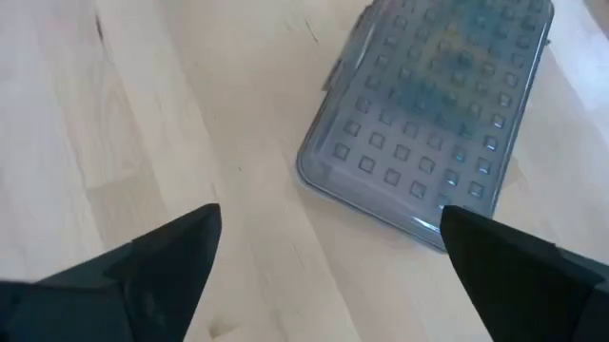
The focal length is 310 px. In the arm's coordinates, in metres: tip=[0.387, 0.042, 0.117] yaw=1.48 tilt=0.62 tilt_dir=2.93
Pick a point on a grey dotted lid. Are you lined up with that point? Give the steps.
Grey dotted lid: at (466, 75)
Spot straight below the gripper: (303, 239)
Gap right in the image ≈ 0.106 m
Gap up in the image ≈ 0.106 m
Image right, in the arm's axes = (cos(yaw), sin(yaw)) = (cos(1.48), sin(1.48)) = (0.091, 0.996)
Image up, in the arm's axes = (-sin(yaw), cos(yaw)) = (-0.996, 0.091)
Move = gap right × image right + gap up × image up = 0.106 × (0.091, 0.996) + 0.106 × (-0.996, 0.091) = (-0.096, 0.115) m
Goal = tip + move = (0.387, 0.042) + (-0.096, 0.115) = (0.291, 0.157) m
Length of the move = √((-0.096)² + 0.115²) = 0.150 m
Lined up (within 0.02 m)? 0.150 ≥ 0.02, so no
